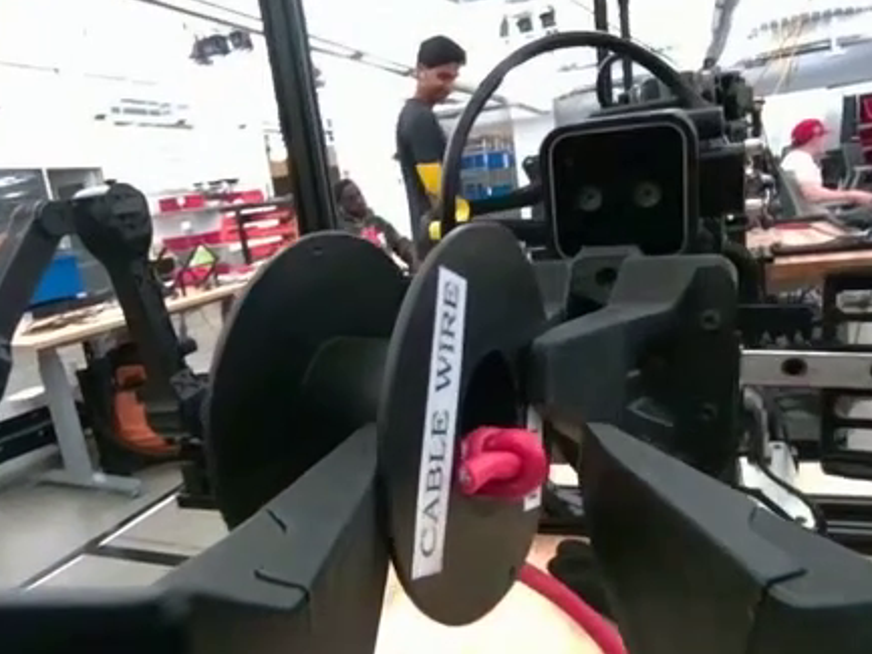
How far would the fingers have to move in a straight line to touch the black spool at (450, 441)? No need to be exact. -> 0.01 m from the fingertips.
